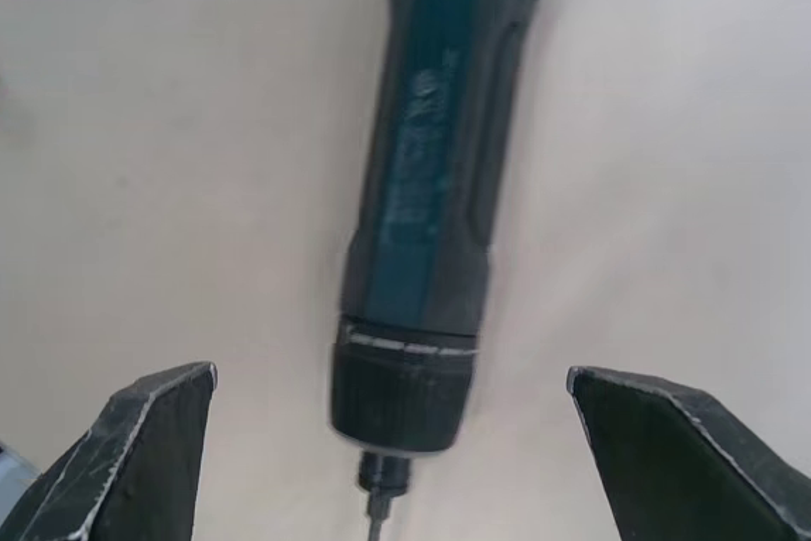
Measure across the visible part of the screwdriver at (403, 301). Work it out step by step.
Real size ≈ 3.7 cm
Opposite edges: (342, 292), (481, 314)
Apparent size = √((481 − 342)² + (314 − 292)²) = 141 px
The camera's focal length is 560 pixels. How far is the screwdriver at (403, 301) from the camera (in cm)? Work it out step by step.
Distance = focal length × real size ÷ apparent size = 560 × 3.7 ÷ 141 = 14.7 cm
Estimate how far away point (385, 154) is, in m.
0.141
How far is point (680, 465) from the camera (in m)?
0.073
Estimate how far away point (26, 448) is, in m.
0.182
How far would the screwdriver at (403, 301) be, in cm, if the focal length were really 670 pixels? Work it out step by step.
Distance = focal length × real size ÷ apparent size = 670 × 3.7 ÷ 141 = 17.6 cm
